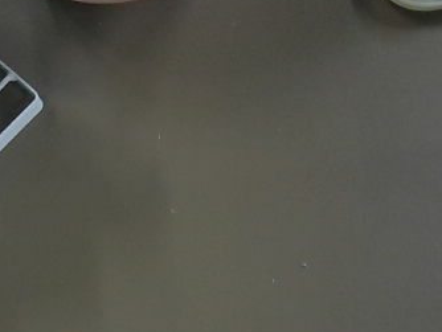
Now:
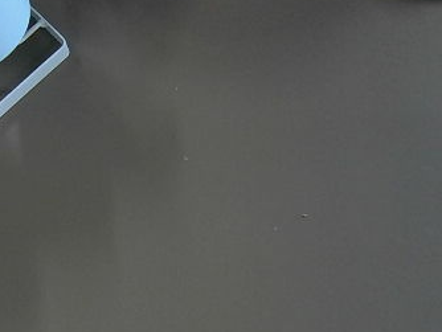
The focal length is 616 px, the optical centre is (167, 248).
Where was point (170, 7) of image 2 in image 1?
[145, 49]
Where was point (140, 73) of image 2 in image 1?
[119, 121]
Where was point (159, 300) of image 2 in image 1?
out of view
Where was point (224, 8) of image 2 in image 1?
[203, 47]
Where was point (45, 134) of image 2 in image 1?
[22, 193]
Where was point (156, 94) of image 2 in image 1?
[137, 143]
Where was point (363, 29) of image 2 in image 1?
[351, 60]
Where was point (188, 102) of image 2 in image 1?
[171, 149]
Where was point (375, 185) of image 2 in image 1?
[374, 227]
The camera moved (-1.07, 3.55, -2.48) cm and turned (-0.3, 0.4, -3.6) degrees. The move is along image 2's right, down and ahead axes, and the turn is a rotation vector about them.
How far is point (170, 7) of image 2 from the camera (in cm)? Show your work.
In image 1: (145, 49)
Lens distortion: small
Corrected for the turn = (145, 49) rotated by (0.3, -0.4, 3.6) degrees = (153, 44)
Parallax in y = 44 - 7 = 37 px
Pixels from centre = 44 - 248 = -204 px
Depth = (focal length · move down - pixels from centre · move ahead) / parallax = (616 · 3.55 - (-204) · (-2.48)) / 37 = (2186.8 - 505.92) / 37 = 1680.88 / 37 = 45.4 cm
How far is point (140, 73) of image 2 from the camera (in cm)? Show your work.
In image 1: (119, 121)
Lens distortion: small
Corrected for the turn = (119, 121) rotated by (0.3, -0.4, 3.6) degrees = (123, 115)
Parallax in y = 115 - 73 = 42 px
Pixels from centre = 115 - 248 = -133 px
Depth = (focal length · move down - pixels from centre · move ahead) / parallax = (616 · 3.55 - (-133) · (-2.48)) / 42 = (2186.8 - 329.84) / 42 = 1856.96 / 42 = 44.2 cm
